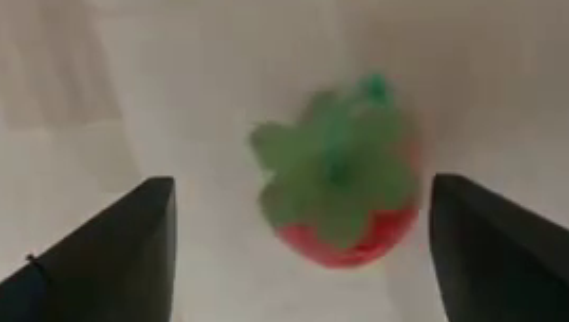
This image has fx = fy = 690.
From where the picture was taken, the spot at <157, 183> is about 10.3cm away.
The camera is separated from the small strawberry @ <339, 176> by 12.2cm.
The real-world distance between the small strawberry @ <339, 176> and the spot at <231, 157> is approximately 2.5cm.
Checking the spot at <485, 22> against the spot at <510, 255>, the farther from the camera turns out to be the spot at <485, 22>.
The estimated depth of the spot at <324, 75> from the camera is 12.4cm.
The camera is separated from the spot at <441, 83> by 12.1cm.
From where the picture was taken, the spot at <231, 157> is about 13.6cm away.
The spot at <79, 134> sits 14.0cm from the camera.
